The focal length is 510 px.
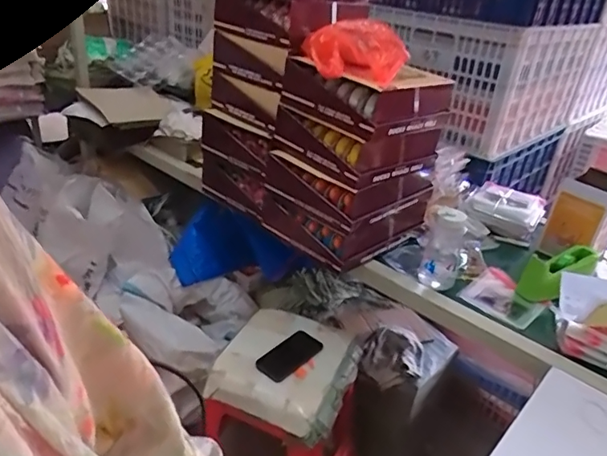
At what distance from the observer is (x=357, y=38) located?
3.599 feet

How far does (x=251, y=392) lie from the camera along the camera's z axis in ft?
3.757

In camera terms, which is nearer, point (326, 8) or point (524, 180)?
point (326, 8)

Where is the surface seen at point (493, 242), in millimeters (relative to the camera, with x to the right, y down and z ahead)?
(551, 43, 1470)

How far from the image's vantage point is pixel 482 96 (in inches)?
66.19

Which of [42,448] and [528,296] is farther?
[528,296]

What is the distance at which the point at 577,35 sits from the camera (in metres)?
1.943

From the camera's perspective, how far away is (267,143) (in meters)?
1.286

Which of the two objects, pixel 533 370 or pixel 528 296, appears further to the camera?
pixel 528 296

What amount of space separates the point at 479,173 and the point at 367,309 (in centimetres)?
64.7

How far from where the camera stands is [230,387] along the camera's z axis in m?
1.169

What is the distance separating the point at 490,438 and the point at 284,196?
1139 millimetres

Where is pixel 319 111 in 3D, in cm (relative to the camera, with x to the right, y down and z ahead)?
(3.7, -26.3, 114.6)

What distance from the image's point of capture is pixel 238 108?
136.9cm

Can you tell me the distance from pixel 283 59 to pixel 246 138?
0.251 metres

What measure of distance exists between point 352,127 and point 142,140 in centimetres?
107.1

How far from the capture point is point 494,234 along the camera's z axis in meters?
1.481

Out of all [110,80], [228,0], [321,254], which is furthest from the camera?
[110,80]

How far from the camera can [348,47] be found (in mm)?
1110

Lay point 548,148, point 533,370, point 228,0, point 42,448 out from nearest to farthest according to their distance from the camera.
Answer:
point 42,448
point 533,370
point 228,0
point 548,148

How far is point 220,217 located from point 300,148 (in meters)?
0.658

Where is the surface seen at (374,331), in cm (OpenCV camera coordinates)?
(21.6, 31.6, 153.8)

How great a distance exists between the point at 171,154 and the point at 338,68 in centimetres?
91.5
